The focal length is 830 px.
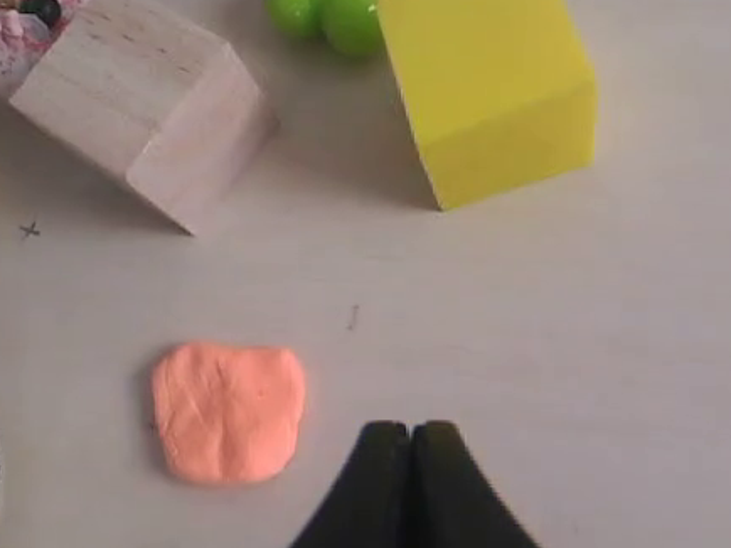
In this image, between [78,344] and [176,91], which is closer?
[176,91]

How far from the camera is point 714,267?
29.6 cm

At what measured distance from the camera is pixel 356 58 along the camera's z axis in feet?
1.182

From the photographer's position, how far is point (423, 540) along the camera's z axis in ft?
0.304

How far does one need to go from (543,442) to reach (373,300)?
8.3cm

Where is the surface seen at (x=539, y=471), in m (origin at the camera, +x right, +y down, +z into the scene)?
(0.061, 0.068, 0.288)

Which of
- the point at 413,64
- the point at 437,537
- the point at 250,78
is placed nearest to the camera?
the point at 437,537

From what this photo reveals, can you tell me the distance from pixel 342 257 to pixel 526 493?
11.4cm

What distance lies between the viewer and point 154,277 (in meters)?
0.350

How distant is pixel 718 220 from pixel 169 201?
0.679 ft

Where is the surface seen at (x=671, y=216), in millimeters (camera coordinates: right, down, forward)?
(114, -21, 306)

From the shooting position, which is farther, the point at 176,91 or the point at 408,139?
the point at 408,139

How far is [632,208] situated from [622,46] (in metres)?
0.071

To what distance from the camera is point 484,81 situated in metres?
0.273

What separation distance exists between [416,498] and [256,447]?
21.3 cm

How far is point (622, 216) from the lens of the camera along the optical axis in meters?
0.310

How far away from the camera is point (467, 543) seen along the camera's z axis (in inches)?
3.31

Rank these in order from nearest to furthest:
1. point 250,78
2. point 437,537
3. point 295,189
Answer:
1. point 437,537
2. point 250,78
3. point 295,189

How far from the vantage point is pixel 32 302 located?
36.0 centimetres

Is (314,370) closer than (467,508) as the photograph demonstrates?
No

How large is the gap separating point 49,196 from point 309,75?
0.126 m

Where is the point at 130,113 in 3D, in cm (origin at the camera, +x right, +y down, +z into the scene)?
(-8.4, -5.7, 30.1)

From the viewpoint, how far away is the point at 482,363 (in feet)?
1.002
